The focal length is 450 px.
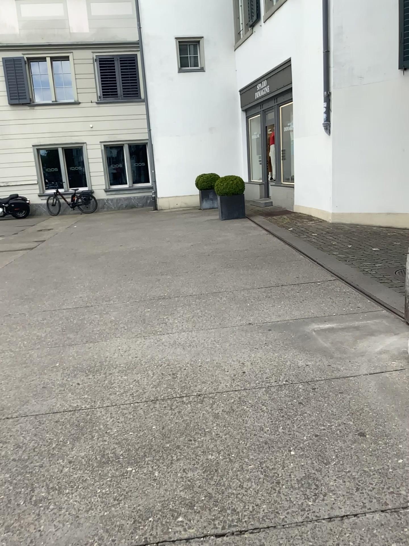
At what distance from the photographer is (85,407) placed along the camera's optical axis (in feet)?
9.10

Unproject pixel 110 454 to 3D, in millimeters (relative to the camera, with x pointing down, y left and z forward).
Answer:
(947, 470, 2297)

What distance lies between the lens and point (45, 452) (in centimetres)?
237

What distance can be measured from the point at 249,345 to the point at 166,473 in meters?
1.53

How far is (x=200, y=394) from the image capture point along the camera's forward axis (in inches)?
111

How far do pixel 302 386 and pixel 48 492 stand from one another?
5.03ft

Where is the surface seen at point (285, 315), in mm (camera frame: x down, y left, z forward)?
(435, -733, 4062)

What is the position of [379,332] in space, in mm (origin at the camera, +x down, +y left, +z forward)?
(504, -1349, 3486)

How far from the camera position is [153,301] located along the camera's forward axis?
491 centimetres

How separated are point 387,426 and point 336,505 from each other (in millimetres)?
643

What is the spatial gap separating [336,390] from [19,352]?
2557 mm

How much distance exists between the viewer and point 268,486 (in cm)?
197

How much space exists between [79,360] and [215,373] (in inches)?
43.8

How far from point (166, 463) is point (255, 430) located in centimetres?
50

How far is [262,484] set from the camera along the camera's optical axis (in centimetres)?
199

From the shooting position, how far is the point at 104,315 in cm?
454

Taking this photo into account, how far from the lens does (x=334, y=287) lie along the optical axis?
185 inches

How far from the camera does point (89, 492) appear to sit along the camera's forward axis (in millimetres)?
2037
